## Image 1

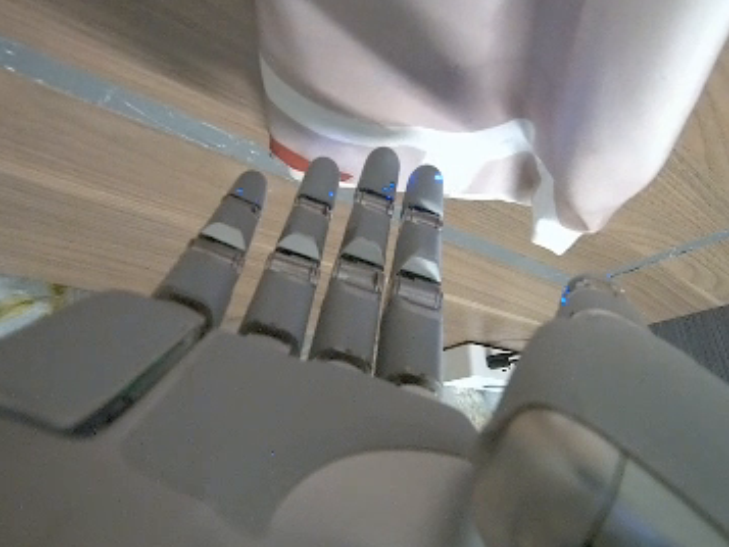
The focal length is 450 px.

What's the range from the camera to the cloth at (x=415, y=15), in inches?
5.6

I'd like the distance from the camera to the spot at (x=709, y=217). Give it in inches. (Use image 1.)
13.3

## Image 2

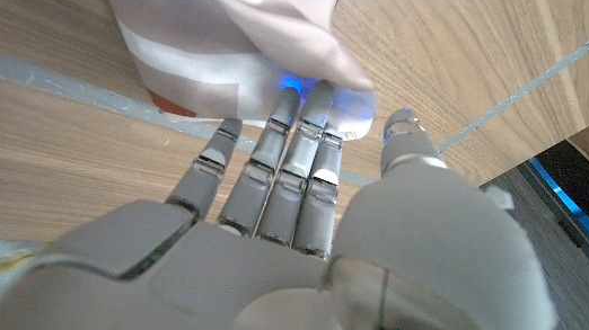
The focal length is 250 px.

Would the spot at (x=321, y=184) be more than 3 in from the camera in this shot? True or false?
True

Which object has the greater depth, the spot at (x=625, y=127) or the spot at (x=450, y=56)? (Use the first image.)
spot at (x=450, y=56)

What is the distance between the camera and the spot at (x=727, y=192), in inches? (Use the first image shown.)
12.1

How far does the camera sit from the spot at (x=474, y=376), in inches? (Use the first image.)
24.5

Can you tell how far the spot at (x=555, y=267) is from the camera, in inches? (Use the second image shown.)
49.3

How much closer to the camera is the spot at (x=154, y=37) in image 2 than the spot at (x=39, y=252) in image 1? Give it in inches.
8.0

